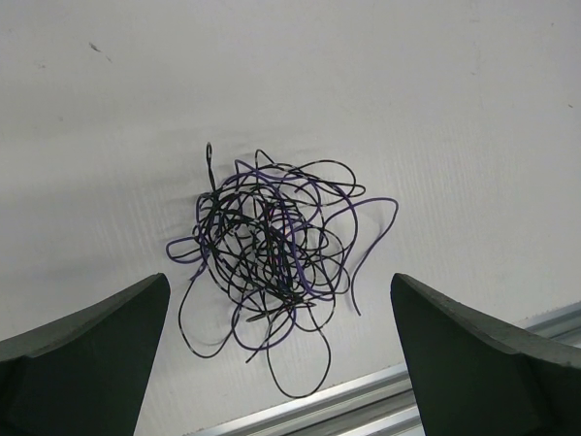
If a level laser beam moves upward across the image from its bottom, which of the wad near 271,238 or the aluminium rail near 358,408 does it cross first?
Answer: the aluminium rail
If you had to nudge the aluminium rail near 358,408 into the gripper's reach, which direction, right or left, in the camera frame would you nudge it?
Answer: left
